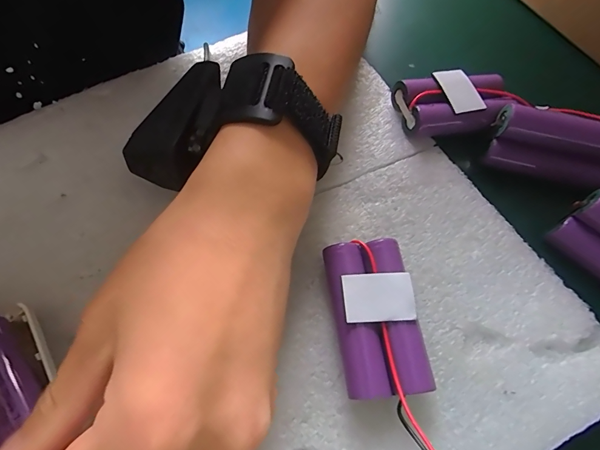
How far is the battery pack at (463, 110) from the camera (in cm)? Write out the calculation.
Edges: (402, 118), (525, 101)
True size ≈ 7.2 cm
Apparent size = √((525 − 402)² + (118 − 101)²) = 124 px
Focal length ≈ 360 px
Distance = focal length × true size ÷ apparent size = 360 × 7.2 ÷ 124 = 20.9 cm
